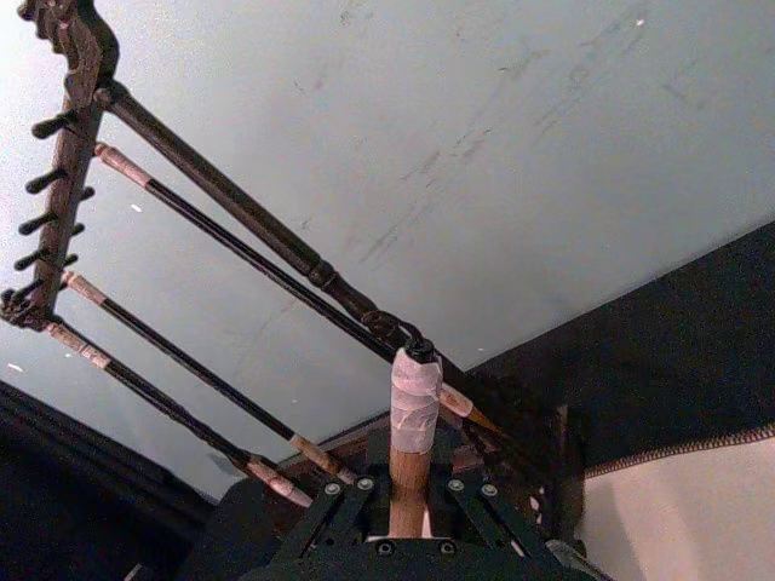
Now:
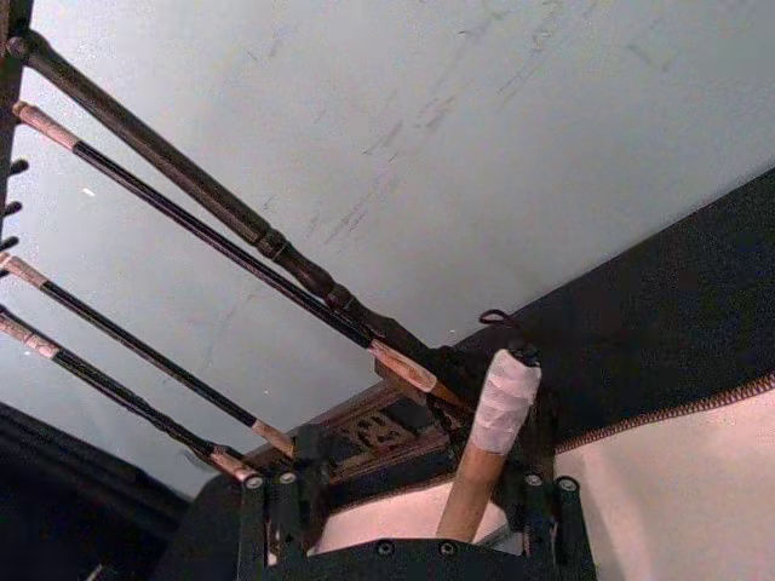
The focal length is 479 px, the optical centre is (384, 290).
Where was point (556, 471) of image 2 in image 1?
[585, 496]
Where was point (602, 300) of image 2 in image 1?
[632, 328]
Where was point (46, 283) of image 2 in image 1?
[106, 300]
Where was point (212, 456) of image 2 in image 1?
[249, 466]
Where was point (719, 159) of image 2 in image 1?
[753, 193]
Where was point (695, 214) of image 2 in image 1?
[728, 247]
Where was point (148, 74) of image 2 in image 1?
[199, 101]
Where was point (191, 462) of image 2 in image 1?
[217, 465]
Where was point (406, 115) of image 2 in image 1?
[444, 145]
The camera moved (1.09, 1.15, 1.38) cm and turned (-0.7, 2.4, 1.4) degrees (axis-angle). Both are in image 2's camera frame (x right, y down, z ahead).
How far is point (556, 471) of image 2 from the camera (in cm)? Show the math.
Match in image 1: (585, 496)
Lens distortion: small
Without the rotation = (585, 496) rotated by (0.7, -2.4, -1.4) degrees = (566, 481)
Disparity in x = 566 − 556 = 10 px
Pixels from centre = 566 − 384 = 182 px
Depth = (focal length × move right − pixels from centre × move ahead) ÷ disparity = (479 × 1.09 − 182 × 1.38) ÷ 10 = (522.11 − 251.16) ÷ 10 = 270.95 ÷ 10 = 27.1 cm
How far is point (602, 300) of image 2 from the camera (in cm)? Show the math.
Match in image 1: (632, 328)
Lens distortion: small
Without the rotation = (632, 328) rotated by (0.7, -2.4, -1.4) degrees = (608, 316)
Disparity in y = 316 − 300 = 16 px
Pixels from centre = 316 − 290 = 26 px
Depth = (focal length × move down − pixels from centre × move ahead) ÷ disparity = (479 × 1.15 − 26 × 1.38) ÷ 16 = (550.85 − 35.88) ÷ 16 = 514.97 ÷ 16 = 32.2 cm
